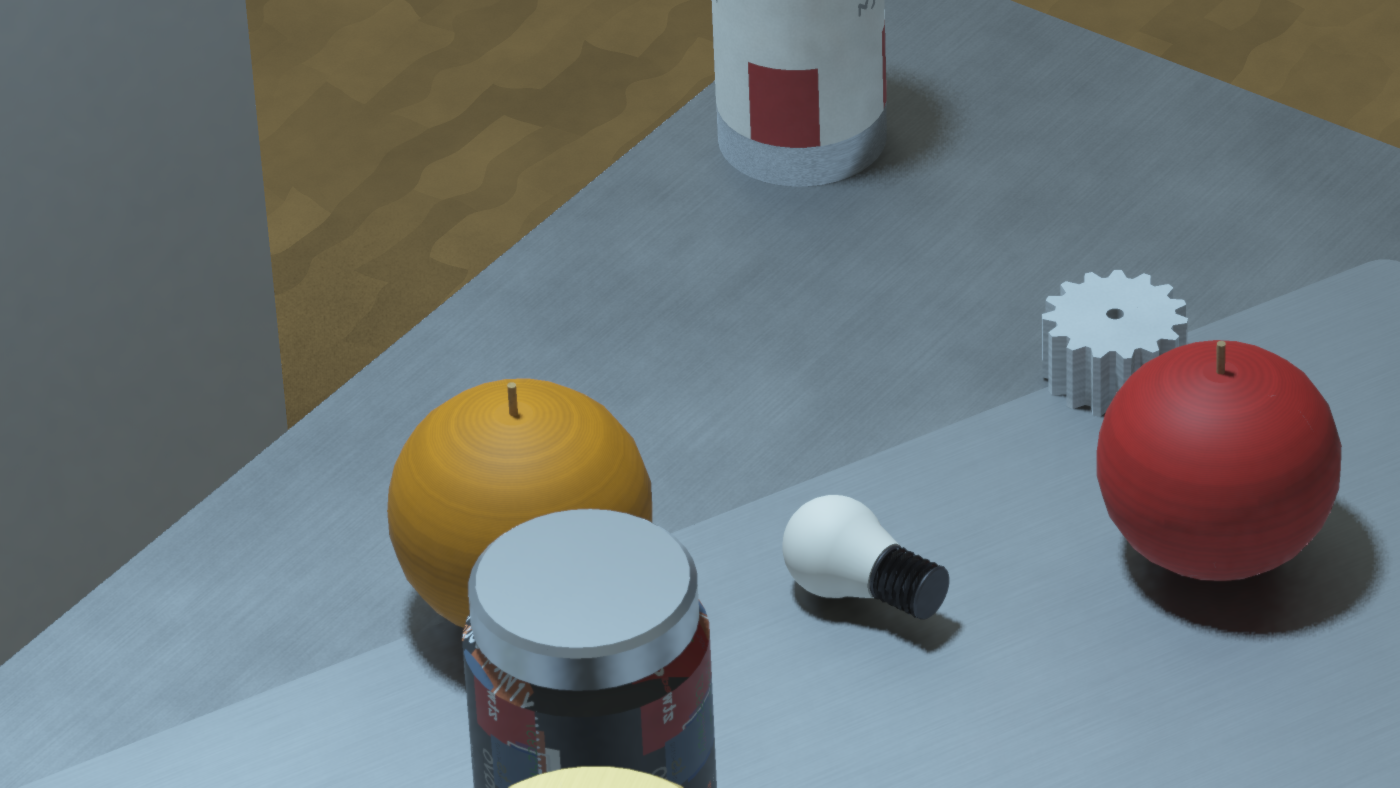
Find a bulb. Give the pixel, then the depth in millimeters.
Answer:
[859,558], 1771 millimeters

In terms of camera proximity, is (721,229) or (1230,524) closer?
(1230,524)

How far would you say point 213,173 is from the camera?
231.2 centimetres

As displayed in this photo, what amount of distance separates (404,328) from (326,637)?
132.8cm

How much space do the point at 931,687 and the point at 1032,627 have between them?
3.9cm

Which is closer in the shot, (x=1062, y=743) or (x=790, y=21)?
(x=1062, y=743)

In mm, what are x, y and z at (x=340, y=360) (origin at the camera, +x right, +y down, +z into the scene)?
(-179, -17, 3093)

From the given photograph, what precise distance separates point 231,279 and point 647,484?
0.605m

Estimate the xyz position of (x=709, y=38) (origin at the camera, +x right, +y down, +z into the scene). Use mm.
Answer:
(5, -188, 3299)

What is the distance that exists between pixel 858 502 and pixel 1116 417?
78 mm

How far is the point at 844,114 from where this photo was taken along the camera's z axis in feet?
6.356

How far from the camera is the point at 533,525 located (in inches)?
65.12

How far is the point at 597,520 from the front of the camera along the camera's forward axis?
1655 millimetres

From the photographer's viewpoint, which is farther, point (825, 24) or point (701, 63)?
point (701, 63)

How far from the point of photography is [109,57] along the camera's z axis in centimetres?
223.2

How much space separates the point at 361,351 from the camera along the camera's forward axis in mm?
3098

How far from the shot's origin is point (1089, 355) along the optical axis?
1845mm

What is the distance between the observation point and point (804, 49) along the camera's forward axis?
6.291ft
